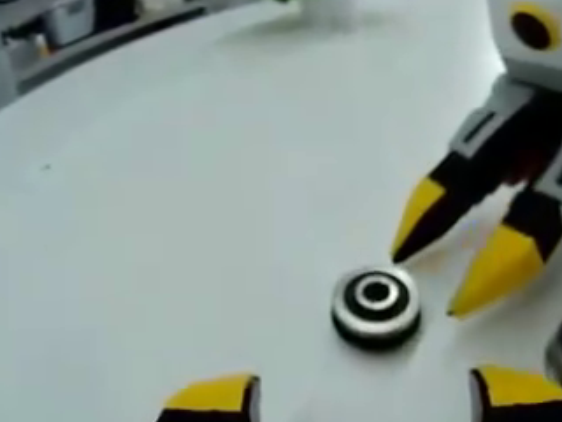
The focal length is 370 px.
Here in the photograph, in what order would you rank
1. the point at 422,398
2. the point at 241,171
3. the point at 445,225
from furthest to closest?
the point at 241,171 → the point at 445,225 → the point at 422,398

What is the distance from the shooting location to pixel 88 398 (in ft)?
0.533

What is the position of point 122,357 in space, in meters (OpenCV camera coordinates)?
(-0.090, 0.078, 0.181)

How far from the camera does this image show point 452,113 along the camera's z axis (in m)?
0.339

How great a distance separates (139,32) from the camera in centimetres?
227.9

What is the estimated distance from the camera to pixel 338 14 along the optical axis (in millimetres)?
719

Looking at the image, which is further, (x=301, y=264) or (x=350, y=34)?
(x=350, y=34)

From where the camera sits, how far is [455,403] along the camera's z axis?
13.3 centimetres

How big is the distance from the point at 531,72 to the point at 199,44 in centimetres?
73.5

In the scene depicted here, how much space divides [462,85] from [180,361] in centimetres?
41.9

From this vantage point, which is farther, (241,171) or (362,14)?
(362,14)

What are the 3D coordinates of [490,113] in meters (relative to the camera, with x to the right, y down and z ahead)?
(0.115, -0.055, 0.179)

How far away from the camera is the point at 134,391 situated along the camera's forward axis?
16.4 cm

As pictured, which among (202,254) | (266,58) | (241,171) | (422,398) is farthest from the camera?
(266,58)

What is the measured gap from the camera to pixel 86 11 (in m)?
1.755

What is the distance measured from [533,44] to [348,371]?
177 mm

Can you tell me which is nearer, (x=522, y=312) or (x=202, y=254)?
(x=522, y=312)

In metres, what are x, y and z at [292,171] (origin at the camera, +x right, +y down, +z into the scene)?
(0.009, -0.031, 0.292)

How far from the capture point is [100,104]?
0.534 meters

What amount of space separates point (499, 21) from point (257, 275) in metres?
0.188

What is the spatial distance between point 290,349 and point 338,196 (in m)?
0.121

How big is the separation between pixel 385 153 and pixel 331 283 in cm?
14.0

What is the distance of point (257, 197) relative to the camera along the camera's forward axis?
0.890ft
